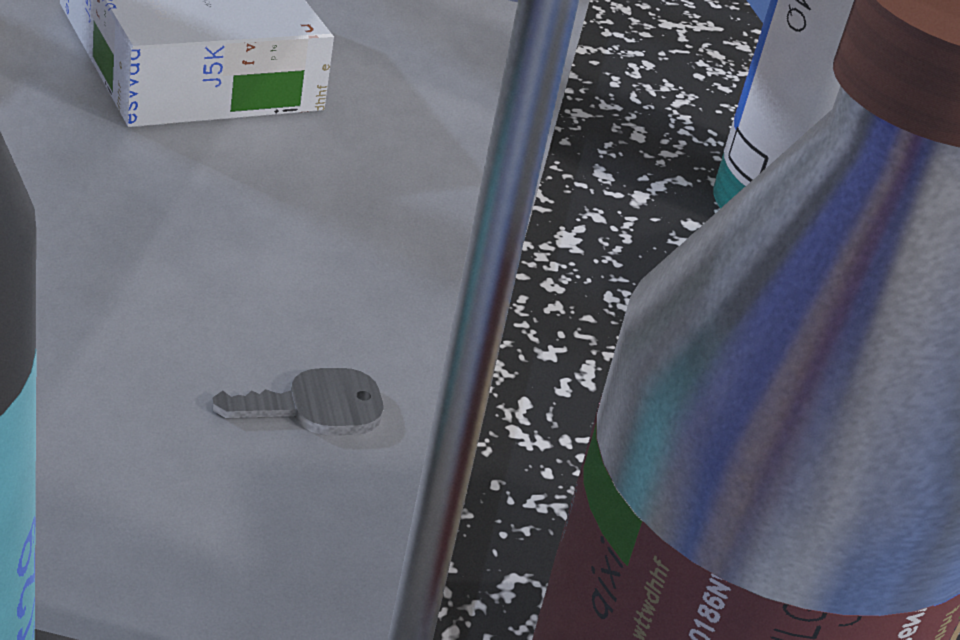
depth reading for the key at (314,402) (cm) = 41
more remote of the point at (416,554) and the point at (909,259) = point at (416,554)
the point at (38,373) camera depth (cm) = 40
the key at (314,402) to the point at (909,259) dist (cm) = 23
